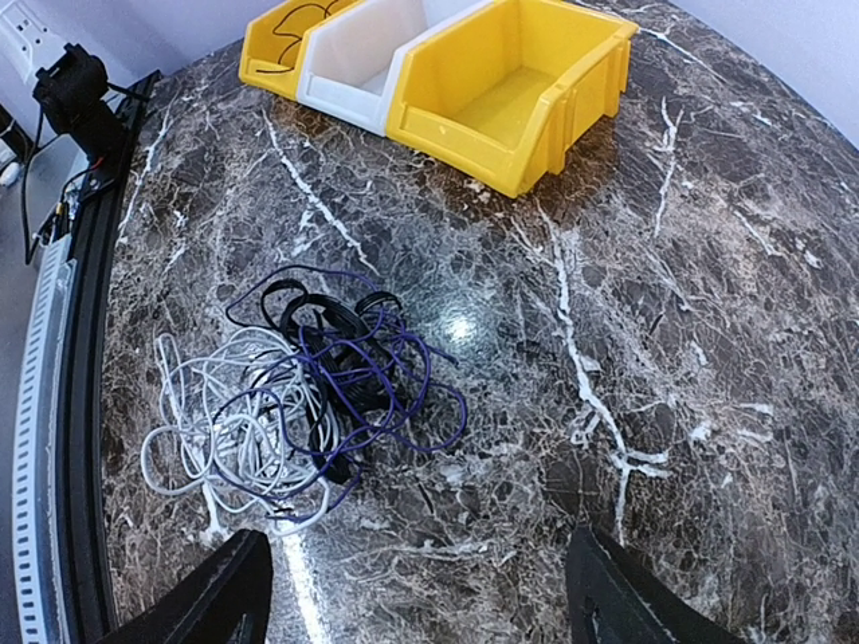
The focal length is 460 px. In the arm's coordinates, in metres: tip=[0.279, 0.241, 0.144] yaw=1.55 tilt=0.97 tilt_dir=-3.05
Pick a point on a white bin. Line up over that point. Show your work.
White bin: pixel (356, 52)
Going straight down, the gripper lands at: (463, 557)
Error right in the picture: about -0.076 m
Error up in the picture: about 0.412 m
Picture right, in the arm's axes = (cos(yaw), sin(yaw)) = (cos(1.55), sin(1.55)) = (0.021, 1.000)
Picture up, in the arm's axes = (-sin(yaw), cos(yaw)) = (-1.000, 0.021)
Move = error right * picture right + error up * picture up = -0.076 * (0.021, 1.000) + 0.412 * (-1.000, 0.021) = (-0.414, -0.067) m
Target = tip + move = (0.279, 0.241) + (-0.414, -0.067) = (-0.135, 0.174) m
Length of the move = sqrt((-0.414)^2 + (-0.067)^2) = 0.419 m
Lined up already (within 0.02 m)? 0.419 >= 0.02, so no
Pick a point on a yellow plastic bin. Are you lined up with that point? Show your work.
Yellow plastic bin: pixel (502, 90)
Going straight down, the gripper lands at: (463, 557)
Error right in the picture: about 0.055 m
Error up in the picture: about 0.359 m
Picture right, in the arm's axes = (cos(yaw), sin(yaw)) = (cos(1.55), sin(1.55)) = (0.021, 1.000)
Picture up, in the arm's axes = (-sin(yaw), cos(yaw)) = (-1.000, 0.021)
Move = error right * picture right + error up * picture up = 0.055 * (0.021, 1.000) + 0.359 * (-1.000, 0.021) = (-0.358, 0.063) m
Target = tip + move = (0.279, 0.241) + (-0.358, 0.063) = (-0.079, 0.304) m
Length of the move = sqrt((-0.358)^2 + 0.063^2) = 0.364 m
Lined up (within 0.02 m)? 0.364 >= 0.02, so no
